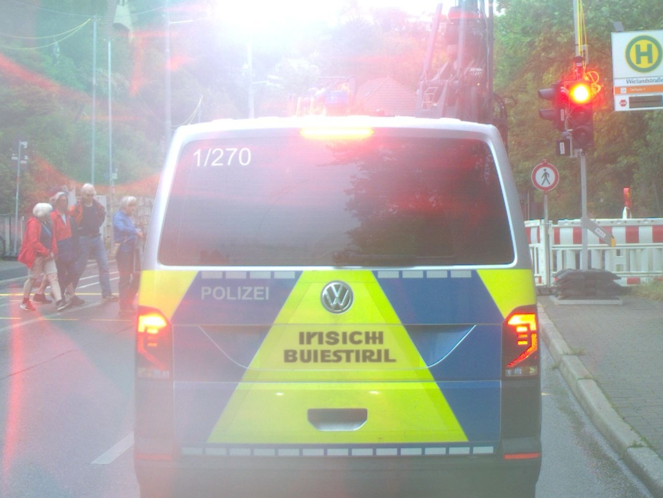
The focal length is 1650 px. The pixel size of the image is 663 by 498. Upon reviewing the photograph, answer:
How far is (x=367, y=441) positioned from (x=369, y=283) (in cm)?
66

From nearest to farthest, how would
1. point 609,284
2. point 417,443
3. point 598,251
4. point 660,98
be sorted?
point 417,443
point 660,98
point 598,251
point 609,284

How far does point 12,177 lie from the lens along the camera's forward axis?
139ft

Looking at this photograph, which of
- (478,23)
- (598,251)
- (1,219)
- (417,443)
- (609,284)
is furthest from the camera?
(478,23)

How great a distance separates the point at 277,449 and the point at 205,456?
12.3 inches

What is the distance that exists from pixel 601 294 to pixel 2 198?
2521 centimetres

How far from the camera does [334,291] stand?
6.98 m

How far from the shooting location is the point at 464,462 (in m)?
7.02

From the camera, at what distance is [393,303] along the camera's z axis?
7.01 meters

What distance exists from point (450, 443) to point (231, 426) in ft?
3.06

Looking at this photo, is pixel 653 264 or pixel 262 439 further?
pixel 653 264

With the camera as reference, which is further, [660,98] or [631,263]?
[631,263]

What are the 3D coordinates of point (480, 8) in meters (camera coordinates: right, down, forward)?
(5.13, -8.25, 56.98)

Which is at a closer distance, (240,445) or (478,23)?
(240,445)

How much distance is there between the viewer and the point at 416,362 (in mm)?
7015

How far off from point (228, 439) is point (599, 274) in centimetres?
1758

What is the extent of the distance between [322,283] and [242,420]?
2.19 ft

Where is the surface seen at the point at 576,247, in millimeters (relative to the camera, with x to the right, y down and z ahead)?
(3626, -23, 24431)

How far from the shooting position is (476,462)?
7.03 meters

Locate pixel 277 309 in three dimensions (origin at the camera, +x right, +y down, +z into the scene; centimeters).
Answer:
(-23, 26, 701)

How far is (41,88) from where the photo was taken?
143 ft

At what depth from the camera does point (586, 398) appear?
13412 millimetres

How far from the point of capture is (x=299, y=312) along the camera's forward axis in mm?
7000
